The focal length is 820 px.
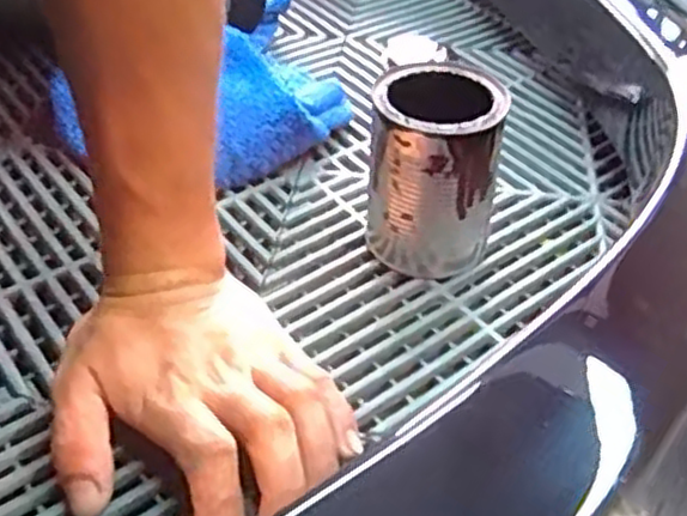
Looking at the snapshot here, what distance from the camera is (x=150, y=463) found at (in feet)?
1.274

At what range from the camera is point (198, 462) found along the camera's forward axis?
1.161 ft

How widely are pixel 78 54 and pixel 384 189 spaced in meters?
0.171

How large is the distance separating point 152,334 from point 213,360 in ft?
0.100

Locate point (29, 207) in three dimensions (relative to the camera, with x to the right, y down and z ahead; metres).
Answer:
(-0.190, -0.033, 0.529)

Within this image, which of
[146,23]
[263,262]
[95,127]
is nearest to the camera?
[146,23]

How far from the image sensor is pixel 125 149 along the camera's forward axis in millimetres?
379

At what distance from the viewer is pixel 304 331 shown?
45.4cm

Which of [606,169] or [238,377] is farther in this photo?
[606,169]

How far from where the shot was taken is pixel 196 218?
1.333 feet

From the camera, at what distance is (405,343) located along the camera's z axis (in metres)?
0.448

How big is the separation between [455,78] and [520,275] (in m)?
0.123

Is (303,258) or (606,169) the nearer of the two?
(303,258)

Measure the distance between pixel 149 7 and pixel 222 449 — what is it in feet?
0.601

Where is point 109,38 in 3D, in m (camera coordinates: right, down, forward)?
(-0.096, -0.091, 0.345)

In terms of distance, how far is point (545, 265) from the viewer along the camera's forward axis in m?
0.486

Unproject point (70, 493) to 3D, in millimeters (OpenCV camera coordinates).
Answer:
(-112, 97, 371)

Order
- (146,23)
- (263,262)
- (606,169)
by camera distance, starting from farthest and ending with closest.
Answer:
(606,169) > (263,262) > (146,23)

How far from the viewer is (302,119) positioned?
1.730 feet

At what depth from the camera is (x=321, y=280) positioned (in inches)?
18.96

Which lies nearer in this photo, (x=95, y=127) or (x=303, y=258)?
(x=95, y=127)

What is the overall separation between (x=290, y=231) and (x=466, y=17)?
13.53 inches

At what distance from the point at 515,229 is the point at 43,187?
300 mm
